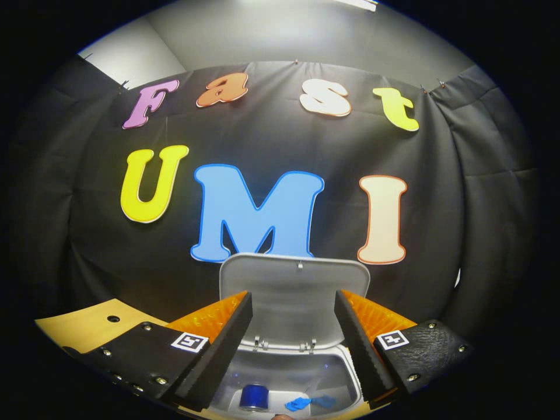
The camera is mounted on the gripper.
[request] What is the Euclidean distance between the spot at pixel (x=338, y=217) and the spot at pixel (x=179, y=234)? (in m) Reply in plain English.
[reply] 0.451 metres or so.
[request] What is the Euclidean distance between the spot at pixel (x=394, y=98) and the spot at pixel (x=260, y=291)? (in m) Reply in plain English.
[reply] 0.862 metres or so.
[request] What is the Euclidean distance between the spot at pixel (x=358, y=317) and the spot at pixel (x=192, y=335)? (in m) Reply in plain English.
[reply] 0.100 metres or so.
